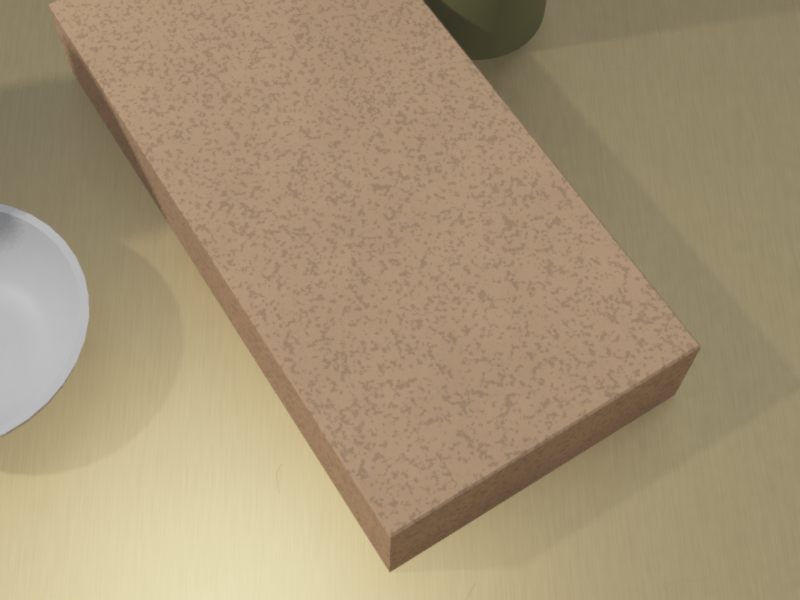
Input: What's the distance between point column 274, row 31 and the box seen at column 382, row 245 (cm)? Number only.
Output: 10.0
Input: For this image, determine the depth of the box seen at column 382, row 245. Answer in cm. Number only.
Output: 44.0
Input: Can you tell how much farther the camera is from point column 658, row 64 than from point column 279, row 197 (cm)? Number only.
Output: 8.2
